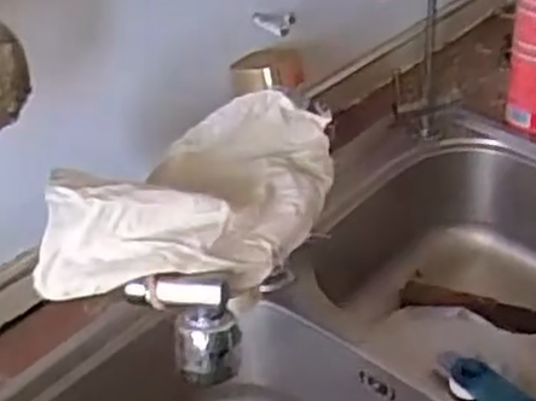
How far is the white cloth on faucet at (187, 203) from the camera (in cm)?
63.8
